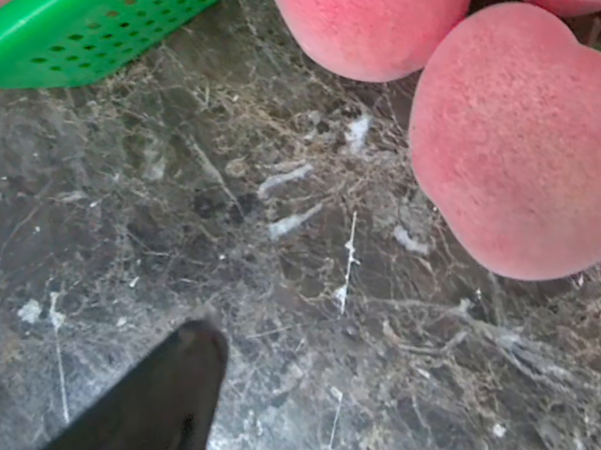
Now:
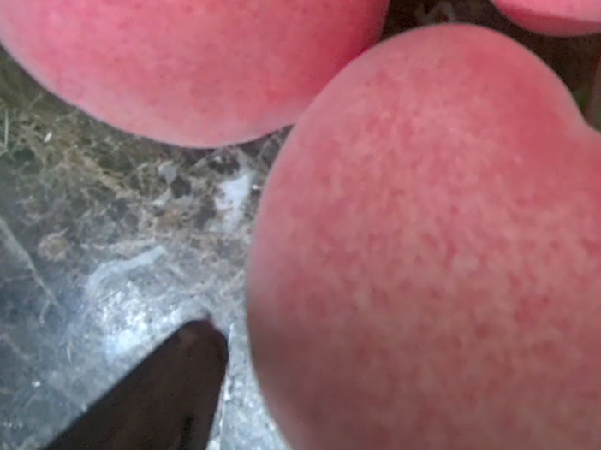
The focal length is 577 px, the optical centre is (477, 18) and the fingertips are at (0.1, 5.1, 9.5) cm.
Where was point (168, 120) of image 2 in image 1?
[373, 48]
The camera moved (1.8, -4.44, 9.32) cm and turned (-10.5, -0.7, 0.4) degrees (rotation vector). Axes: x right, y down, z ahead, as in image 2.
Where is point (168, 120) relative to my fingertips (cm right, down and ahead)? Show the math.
Same point in image 1: (373, 48)
Lens distortion: small
Corrected for the turn = (373, 48) rotated by (10.5, 0.7, -0.4) degrees = (379, -57)
Shift in x = 379 - 168 = 211 px
Pixels from centre = 379 - 477 = -98 px
Depth = (focal length * move right - pixels from centre * move ahead) / shift = (577 * 1.8 - (-98) * 9.32) / 211 = (1038.6 - (-913.36)) / 211 = 1951.96 / 211 = 9.3 cm
Right of the camera = (x - centre x) * depth / focal length = (168 - 477) * 9.3 / 577 = -5.0 cm
Down from the camera = (y - centre y) * depth / focal length = (120 - 18) * 9.3 / 577 = 1.6 cm
Offset = (right, down, depth) - fingertips = (-5.0, 1.6, 9.3) - (0.1, 5.1, 9.5) = (-5.1, -3.5, -0.2) cm
Between the fingers? no
